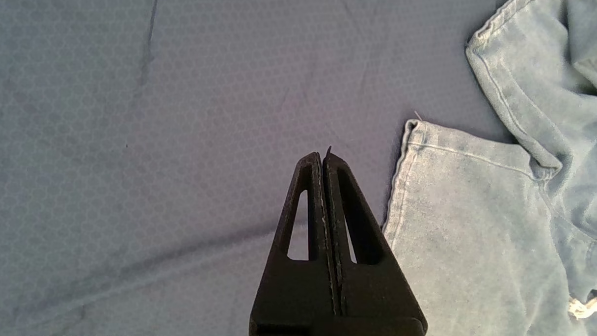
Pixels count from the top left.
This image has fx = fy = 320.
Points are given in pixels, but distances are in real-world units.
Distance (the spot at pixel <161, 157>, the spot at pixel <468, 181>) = 300 mm
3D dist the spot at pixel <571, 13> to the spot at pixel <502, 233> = 270 mm
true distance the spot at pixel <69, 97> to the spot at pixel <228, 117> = 104 mm
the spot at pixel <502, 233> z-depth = 368 mm
